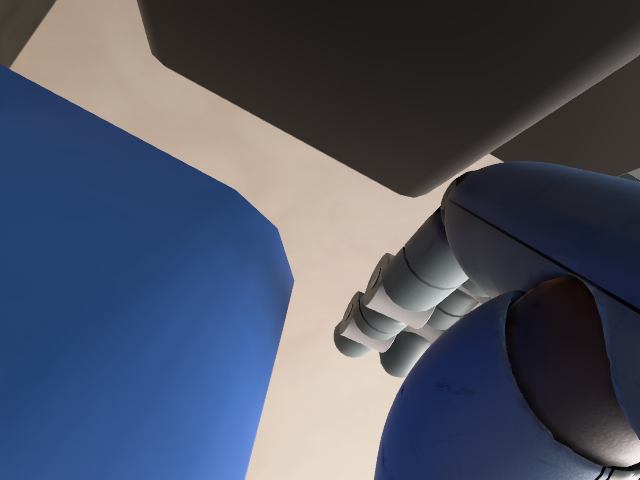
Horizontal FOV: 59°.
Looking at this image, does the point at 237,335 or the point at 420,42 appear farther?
the point at 420,42

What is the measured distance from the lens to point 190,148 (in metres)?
1.770

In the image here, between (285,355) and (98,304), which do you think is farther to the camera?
(285,355)

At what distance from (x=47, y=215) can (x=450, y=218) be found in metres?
0.131

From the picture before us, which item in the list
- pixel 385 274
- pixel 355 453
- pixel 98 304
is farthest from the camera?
pixel 355 453

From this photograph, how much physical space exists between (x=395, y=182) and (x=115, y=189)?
52.9cm

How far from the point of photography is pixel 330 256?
1.792 m

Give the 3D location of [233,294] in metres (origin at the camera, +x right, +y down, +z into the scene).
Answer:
(-0.014, 0.009, 0.094)

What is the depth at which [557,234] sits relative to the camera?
123 mm

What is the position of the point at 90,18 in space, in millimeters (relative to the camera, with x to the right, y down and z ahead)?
(-723, -698, 1779)

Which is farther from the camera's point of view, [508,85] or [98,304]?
[508,85]

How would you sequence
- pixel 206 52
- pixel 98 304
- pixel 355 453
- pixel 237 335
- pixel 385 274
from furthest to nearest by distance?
pixel 355 453, pixel 206 52, pixel 385 274, pixel 237 335, pixel 98 304

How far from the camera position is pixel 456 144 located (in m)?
0.471

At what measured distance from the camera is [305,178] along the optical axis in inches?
71.50

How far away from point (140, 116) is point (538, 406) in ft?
5.926

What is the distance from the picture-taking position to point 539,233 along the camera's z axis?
5.09 inches

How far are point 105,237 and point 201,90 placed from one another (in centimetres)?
182.3

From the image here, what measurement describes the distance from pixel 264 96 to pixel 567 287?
49.0 cm

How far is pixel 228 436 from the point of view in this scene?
0.070 m

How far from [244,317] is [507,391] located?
0.054 metres

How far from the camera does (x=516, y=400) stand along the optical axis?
0.108 metres

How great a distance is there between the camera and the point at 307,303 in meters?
1.758

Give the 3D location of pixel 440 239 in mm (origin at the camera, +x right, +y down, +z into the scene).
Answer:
(44, 0, 206)
